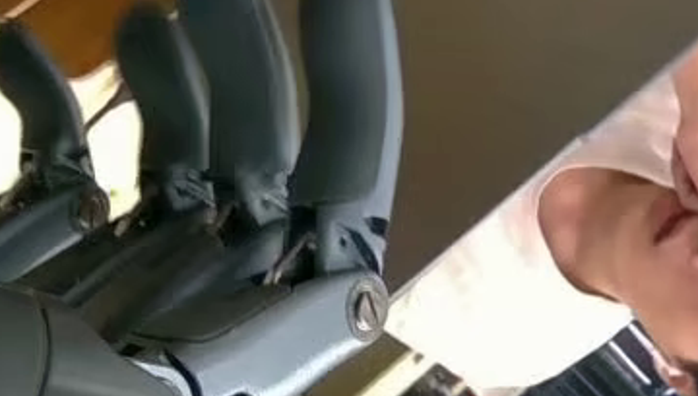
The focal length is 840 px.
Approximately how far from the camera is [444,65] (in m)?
0.405

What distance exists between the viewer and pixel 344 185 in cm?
13.9

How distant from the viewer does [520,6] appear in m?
0.410

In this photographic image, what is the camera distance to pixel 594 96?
36.9cm

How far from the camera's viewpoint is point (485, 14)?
0.414 m

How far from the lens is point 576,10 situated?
1.308ft
